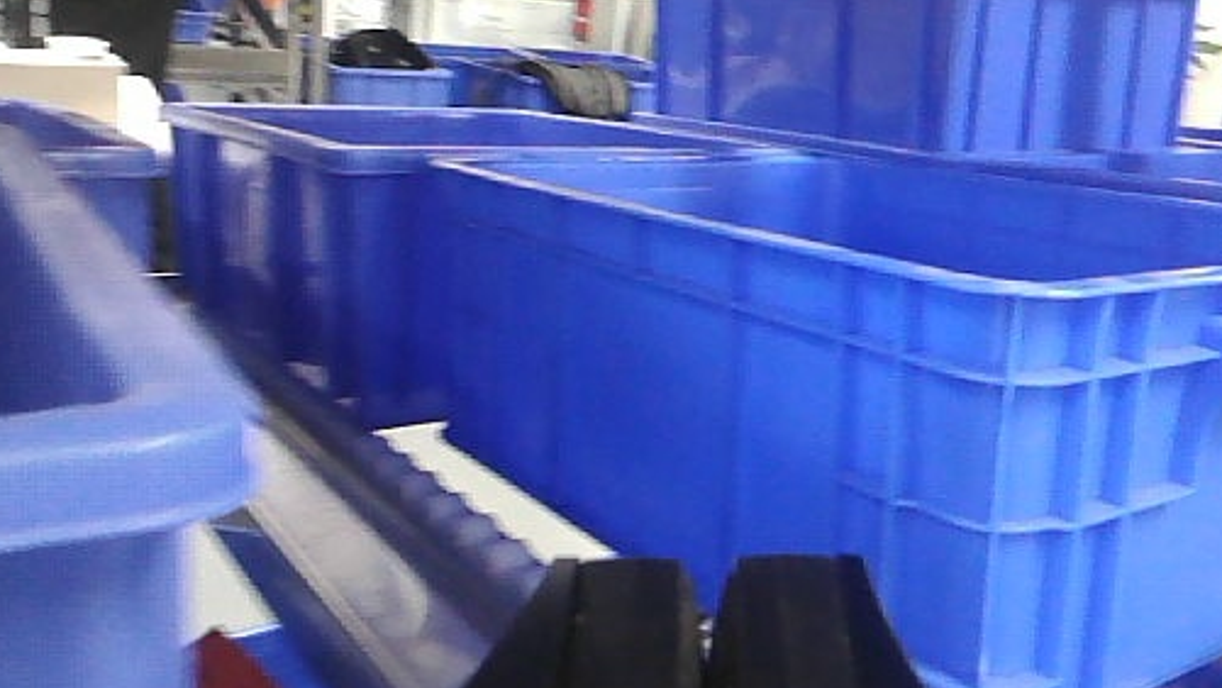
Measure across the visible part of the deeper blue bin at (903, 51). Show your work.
True size ≈ 49.8 cm
Opposite edges: (657, 45), (1187, 58)
Apparent size = √((1187 − 657)² + (58 − 45)²) = 530 px
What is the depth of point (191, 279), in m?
0.944
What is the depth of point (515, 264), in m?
0.605
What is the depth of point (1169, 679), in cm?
46.1
